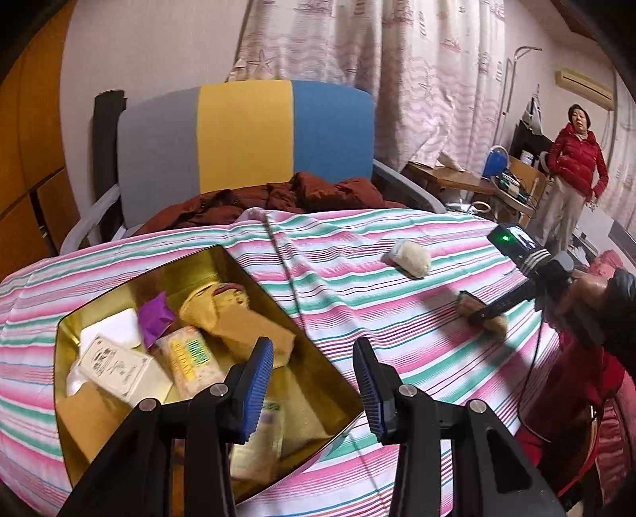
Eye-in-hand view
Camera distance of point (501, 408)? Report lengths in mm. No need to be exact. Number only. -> 200
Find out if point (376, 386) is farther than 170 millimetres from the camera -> no
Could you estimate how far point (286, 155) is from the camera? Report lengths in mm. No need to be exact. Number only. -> 869
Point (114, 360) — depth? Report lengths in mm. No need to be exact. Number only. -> 165
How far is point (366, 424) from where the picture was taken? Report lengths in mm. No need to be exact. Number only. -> 196
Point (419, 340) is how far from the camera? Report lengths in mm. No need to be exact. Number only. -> 284
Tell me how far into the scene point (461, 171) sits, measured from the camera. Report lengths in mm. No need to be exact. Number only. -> 1142
